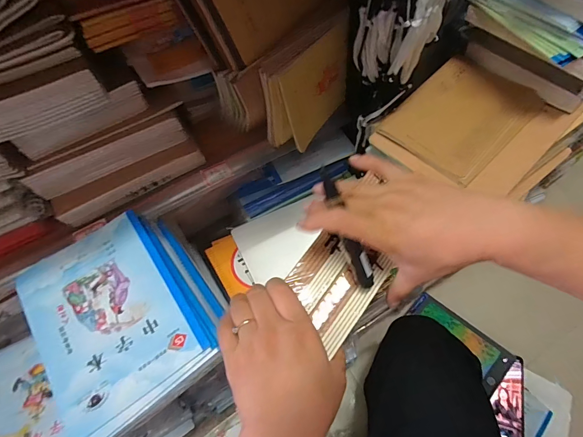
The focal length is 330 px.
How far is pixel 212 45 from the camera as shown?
0.363 metres

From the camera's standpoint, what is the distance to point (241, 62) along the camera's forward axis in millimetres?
371

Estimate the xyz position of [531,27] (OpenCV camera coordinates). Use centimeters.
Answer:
(28.4, -22.5, 36.7)

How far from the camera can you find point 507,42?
39.9cm

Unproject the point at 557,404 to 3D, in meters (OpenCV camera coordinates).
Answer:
(0.509, 0.355, 0.588)

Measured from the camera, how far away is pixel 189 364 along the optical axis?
33.6 cm

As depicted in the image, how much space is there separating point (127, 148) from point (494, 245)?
0.426 meters

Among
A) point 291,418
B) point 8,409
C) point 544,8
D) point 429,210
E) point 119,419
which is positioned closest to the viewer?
point 291,418

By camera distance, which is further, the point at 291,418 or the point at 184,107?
the point at 184,107

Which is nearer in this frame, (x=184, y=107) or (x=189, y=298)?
(x=189, y=298)

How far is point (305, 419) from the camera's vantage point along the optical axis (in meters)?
0.236

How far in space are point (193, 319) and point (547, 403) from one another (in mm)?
681

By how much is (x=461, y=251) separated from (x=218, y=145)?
368 mm

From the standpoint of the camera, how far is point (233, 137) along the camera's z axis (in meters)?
0.502

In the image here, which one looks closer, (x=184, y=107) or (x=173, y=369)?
(x=173, y=369)

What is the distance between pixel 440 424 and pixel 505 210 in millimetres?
388

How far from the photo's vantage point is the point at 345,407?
669 millimetres

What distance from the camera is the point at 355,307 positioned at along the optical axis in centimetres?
31.8

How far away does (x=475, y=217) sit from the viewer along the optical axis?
9.56 inches

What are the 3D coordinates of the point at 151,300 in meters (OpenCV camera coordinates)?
(-0.150, 0.089, 0.371)

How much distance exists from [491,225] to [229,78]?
12.09 inches

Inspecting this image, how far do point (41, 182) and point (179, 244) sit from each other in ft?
0.547

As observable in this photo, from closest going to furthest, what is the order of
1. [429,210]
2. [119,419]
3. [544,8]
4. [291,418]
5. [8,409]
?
1. [291,418]
2. [429,210]
3. [119,419]
4. [544,8]
5. [8,409]
